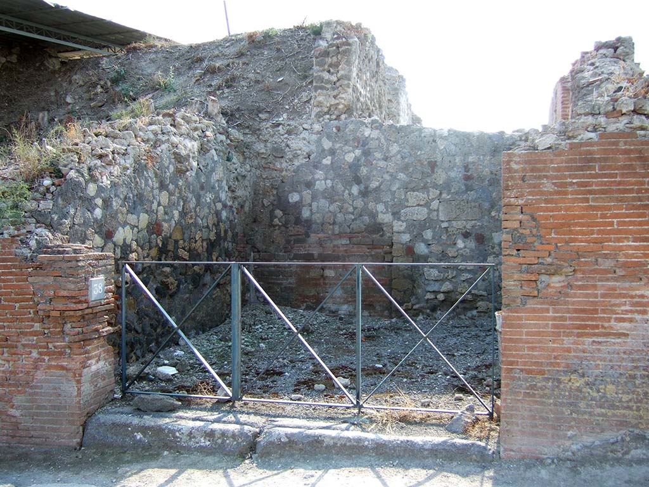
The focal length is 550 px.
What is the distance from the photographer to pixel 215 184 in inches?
313

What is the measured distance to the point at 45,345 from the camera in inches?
183

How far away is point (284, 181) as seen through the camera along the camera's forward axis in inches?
350

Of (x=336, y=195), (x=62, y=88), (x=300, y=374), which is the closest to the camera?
(x=300, y=374)

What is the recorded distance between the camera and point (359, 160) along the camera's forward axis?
27.9ft

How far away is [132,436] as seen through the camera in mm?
4684

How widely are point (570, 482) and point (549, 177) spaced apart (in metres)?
2.18

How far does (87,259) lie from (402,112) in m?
10.1

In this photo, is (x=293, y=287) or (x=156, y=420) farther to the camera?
(x=293, y=287)

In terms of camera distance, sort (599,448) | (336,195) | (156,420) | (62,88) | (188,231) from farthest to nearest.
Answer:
(62,88), (336,195), (188,231), (156,420), (599,448)

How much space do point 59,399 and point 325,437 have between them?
229cm

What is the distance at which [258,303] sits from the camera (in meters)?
8.84

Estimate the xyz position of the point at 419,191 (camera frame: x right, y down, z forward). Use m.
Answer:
(1.44, -0.79, 8.25)

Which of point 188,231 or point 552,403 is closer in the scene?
point 552,403

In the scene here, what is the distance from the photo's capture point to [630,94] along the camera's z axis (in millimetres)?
4113

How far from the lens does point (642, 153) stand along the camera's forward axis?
3.90 meters

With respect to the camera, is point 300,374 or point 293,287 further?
point 293,287

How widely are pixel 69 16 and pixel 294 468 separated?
11.3m

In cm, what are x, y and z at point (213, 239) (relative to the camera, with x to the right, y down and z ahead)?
(-160, -6, 789)

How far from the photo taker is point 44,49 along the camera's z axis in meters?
12.5

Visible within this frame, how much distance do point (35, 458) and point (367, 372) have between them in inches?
131

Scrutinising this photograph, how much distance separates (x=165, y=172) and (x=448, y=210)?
408cm

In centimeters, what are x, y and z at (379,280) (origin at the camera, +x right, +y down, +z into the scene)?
(84, 57, 841)
